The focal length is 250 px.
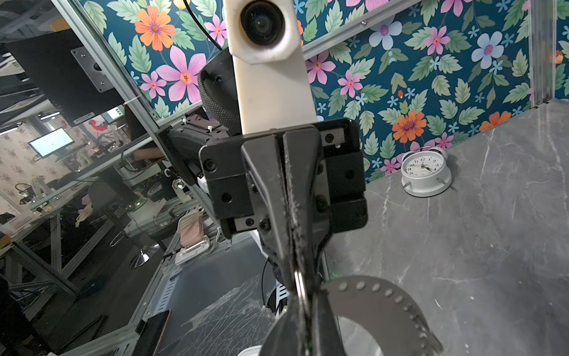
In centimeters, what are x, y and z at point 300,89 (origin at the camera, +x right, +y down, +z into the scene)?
(1.1, -5.4, 16.0)

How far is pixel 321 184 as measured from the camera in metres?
0.15

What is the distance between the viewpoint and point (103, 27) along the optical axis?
60.1 cm

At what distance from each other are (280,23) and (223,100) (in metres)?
0.11

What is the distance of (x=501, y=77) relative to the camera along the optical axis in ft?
2.14

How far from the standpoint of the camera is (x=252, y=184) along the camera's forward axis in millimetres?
140

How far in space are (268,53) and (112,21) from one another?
65.6 centimetres

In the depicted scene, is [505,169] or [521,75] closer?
[505,169]

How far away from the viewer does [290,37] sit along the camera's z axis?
0.13 metres

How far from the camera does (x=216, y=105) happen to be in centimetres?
23.1

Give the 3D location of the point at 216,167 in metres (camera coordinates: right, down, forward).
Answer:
(-0.041, -0.006, 0.160)

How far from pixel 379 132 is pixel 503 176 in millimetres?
316

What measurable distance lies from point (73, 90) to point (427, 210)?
940 millimetres

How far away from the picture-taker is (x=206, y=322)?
0.62 meters

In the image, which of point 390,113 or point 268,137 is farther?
point 390,113

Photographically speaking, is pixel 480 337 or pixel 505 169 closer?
pixel 480 337

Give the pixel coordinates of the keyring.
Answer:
(403, 318)

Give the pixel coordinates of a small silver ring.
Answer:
[301, 291]

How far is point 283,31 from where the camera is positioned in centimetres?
13.3
